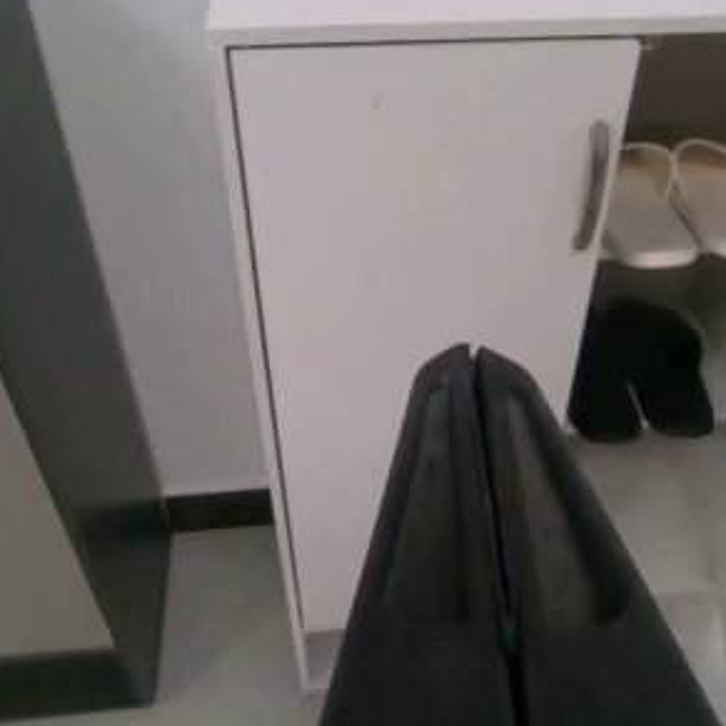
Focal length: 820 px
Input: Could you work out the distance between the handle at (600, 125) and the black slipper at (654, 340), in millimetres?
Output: Best guess: 418 millimetres.
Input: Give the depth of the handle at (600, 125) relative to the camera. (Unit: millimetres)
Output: Roughly 525 millimetres.
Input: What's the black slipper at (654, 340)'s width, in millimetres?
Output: 90 millimetres
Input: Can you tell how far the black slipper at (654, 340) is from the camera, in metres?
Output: It's 0.900 metres away.
